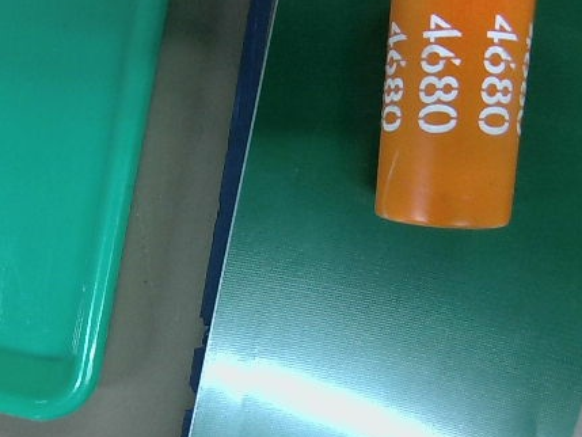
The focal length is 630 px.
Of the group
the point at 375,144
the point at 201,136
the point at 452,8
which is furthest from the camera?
the point at 201,136

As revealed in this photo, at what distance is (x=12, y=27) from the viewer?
0.976 ft

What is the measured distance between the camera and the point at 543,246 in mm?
238

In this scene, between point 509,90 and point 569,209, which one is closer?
point 509,90

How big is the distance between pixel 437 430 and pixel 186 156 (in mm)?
168

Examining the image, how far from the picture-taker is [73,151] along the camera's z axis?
30.4cm

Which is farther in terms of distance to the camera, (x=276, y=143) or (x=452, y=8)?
(x=276, y=143)

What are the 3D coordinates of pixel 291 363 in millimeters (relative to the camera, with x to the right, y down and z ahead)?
(0, 57, 245)

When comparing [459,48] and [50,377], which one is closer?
[459,48]

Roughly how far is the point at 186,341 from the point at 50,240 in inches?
3.23

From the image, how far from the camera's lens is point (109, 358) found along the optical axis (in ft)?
1.044

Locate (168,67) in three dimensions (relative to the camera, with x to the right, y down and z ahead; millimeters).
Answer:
(-57, -71, 300)

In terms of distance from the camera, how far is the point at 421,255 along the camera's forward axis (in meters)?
0.239

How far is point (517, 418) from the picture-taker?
246 millimetres

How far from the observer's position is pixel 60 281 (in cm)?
31.2

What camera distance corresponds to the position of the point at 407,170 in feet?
0.672

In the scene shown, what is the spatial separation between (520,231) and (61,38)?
220 mm

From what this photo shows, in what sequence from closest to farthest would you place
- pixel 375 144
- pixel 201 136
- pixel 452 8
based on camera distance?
pixel 452 8 → pixel 375 144 → pixel 201 136

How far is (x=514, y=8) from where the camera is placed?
0.635 ft

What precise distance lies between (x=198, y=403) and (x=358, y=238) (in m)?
0.091

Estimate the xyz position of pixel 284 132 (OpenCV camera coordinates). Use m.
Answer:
(-0.002, -0.032, 0.234)

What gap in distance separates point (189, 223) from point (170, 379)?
0.081 meters

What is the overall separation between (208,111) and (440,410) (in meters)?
0.170
